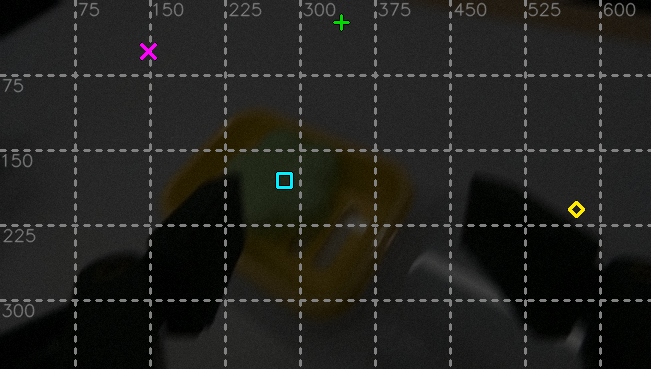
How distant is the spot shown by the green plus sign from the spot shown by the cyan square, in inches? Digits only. 8.7
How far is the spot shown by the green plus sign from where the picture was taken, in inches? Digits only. 12.8
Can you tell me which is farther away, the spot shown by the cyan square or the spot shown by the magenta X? spot shown by the magenta X
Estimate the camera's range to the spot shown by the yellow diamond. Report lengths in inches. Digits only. 7.5
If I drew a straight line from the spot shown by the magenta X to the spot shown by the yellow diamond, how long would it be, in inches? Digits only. 15.5
